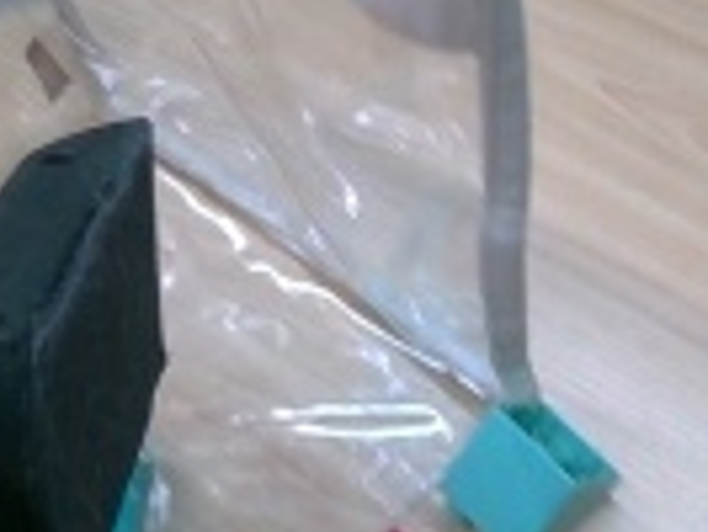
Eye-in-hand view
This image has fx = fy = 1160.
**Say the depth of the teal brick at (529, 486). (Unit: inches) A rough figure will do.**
12 inches

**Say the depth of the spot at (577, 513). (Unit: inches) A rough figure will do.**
13 inches

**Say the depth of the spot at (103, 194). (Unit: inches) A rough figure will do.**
3 inches

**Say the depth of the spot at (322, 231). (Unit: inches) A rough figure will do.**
15 inches

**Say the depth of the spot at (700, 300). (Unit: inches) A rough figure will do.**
15 inches

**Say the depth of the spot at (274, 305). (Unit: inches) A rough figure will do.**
15 inches

